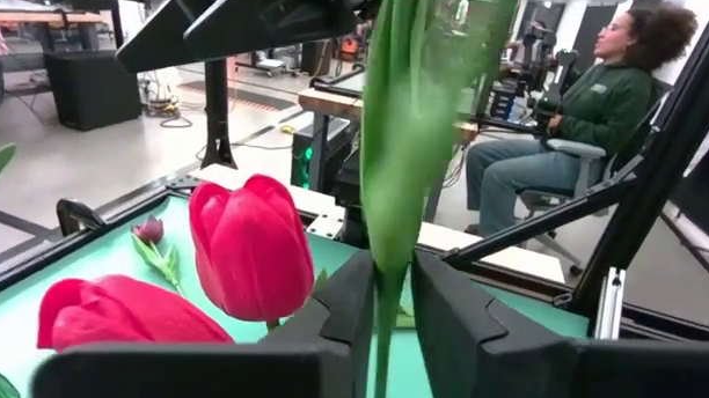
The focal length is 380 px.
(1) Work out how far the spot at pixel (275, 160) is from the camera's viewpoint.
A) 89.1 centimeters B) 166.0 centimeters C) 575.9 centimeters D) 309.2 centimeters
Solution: D
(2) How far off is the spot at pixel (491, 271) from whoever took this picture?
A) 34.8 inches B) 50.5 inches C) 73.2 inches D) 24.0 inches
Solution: D
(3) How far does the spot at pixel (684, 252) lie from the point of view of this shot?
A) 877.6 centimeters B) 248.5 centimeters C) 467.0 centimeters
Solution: B
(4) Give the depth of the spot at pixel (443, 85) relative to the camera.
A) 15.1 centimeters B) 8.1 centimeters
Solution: B
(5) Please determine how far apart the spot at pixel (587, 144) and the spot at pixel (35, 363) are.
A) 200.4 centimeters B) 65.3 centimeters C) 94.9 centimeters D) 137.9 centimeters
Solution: A
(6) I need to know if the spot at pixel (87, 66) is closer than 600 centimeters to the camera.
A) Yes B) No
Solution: A
